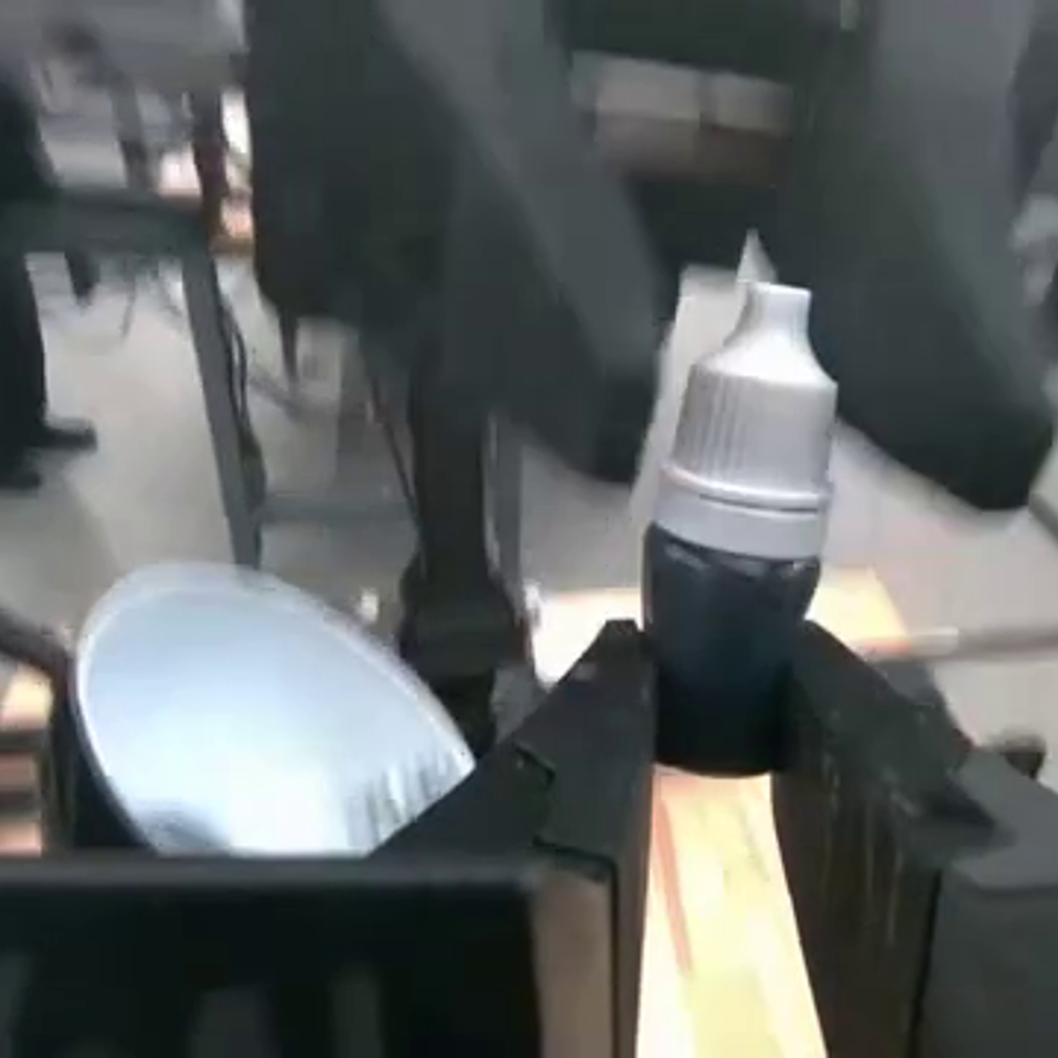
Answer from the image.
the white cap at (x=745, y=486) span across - 0.015 meters
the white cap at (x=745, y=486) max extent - 0.027 meters
